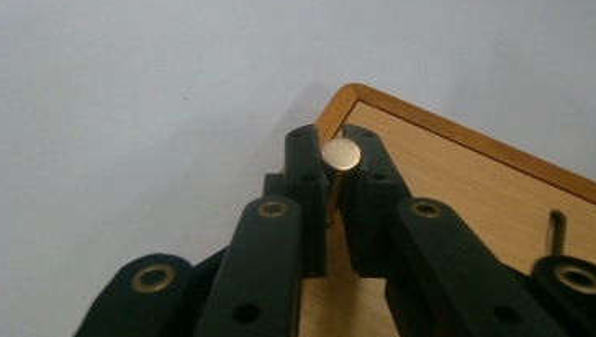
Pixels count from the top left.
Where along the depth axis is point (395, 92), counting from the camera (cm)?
Roughly 17.8 centimeters from the viewpoint.
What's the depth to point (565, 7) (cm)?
28.1 centimeters.
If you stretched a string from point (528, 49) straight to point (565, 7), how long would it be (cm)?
roughly 9.1 centimeters
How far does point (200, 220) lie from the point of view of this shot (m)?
Roughly 0.122 meters from the viewpoint.
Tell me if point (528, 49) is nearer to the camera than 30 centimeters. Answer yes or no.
yes
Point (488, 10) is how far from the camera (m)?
Around 0.239 meters.
